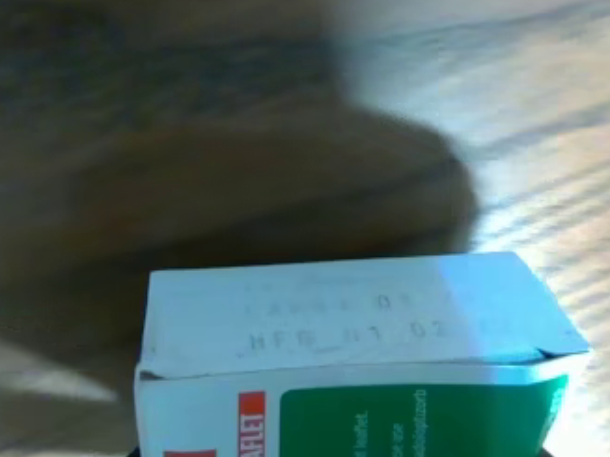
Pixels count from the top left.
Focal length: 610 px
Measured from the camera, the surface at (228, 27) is 2.7 in away.
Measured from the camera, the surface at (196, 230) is 3.1 in away.
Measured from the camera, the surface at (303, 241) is 3.3 in away.
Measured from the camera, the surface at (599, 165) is 3.6 in away.
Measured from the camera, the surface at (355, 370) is 2.4 in away.
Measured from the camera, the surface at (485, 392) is 2.5 in away.
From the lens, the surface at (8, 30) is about 2.5 in away.
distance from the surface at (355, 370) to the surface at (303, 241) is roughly 1.1 in
